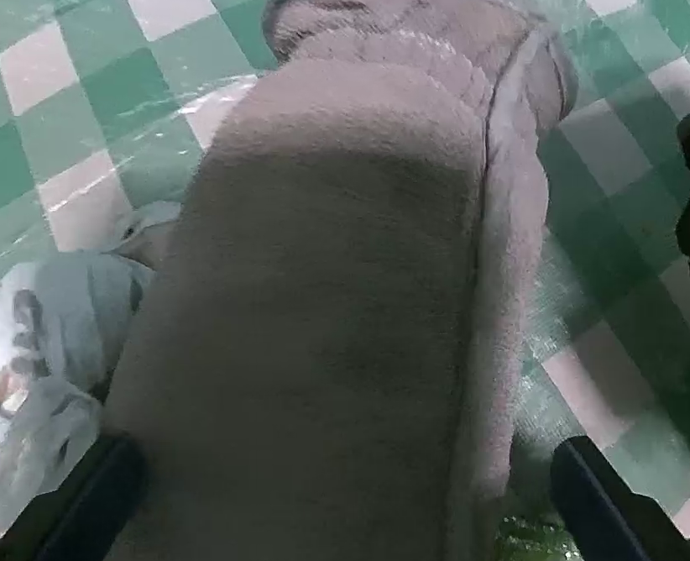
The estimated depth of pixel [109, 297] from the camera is 119 mm.
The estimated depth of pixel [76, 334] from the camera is 115 mm.
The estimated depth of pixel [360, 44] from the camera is 112 mm.
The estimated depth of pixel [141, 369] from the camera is 101 mm.
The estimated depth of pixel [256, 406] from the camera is 93 mm.
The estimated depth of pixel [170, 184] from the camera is 164 mm.
